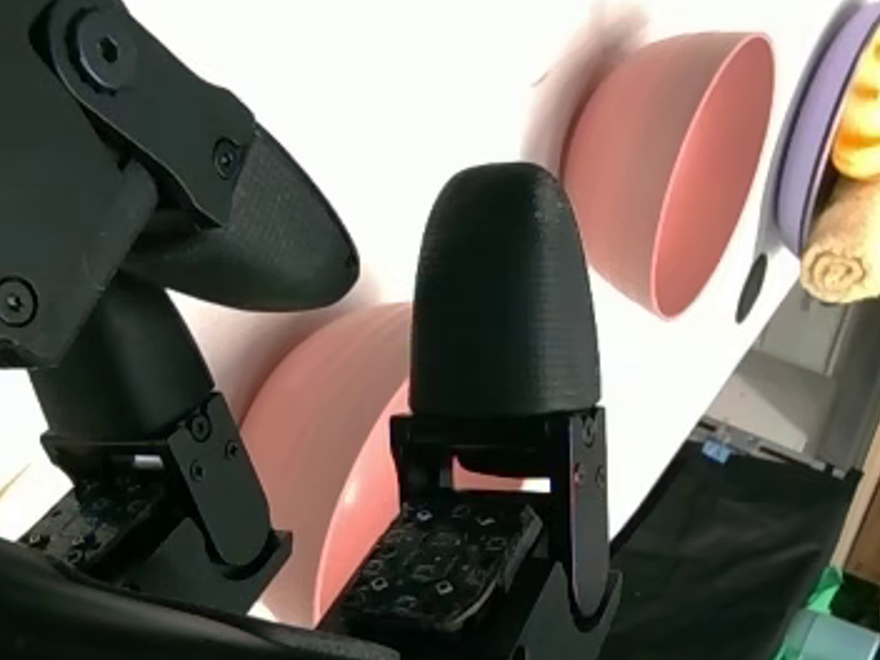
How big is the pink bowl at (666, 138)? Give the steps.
Real span: about 10.4 cm
Opposite edges: (613, 284), (710, 32)
Apparent span = sqrt((710 - 613)^2 + (284 - 32)^2) = 270 px
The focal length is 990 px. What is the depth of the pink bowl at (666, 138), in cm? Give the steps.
Distance from the camera = focal length * real span / apparent span = 990 * 10.4 / 270 = 38.1 cm
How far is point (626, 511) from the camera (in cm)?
73.5
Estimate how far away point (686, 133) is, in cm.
36.6
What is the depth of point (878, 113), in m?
0.648
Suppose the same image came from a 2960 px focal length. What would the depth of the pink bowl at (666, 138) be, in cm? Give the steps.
Distance from the camera = focal length * real span / apparent span = 2960 * 10.4 / 270 = 114.0 cm
